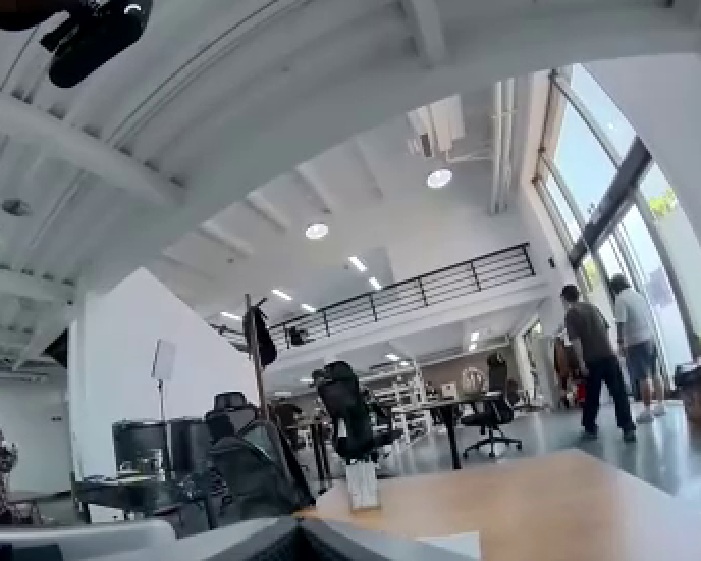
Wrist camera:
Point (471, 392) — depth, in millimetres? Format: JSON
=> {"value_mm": 1978}
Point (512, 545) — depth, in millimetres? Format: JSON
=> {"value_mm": 393}
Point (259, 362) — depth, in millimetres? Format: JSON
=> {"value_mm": 1341}
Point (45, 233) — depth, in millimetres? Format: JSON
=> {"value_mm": 1941}
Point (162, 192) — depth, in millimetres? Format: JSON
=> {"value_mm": 1965}
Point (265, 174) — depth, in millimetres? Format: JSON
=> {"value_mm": 1991}
